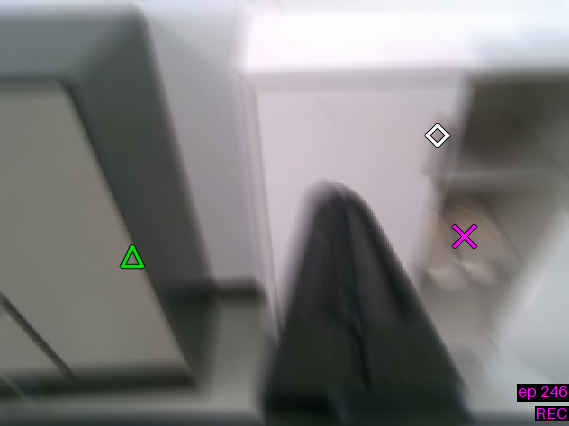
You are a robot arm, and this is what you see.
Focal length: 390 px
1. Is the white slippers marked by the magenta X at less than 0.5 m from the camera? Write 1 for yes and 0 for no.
0
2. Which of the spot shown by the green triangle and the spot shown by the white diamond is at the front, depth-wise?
The spot shown by the white diamond
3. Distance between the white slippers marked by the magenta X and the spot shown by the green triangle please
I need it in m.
0.603 m
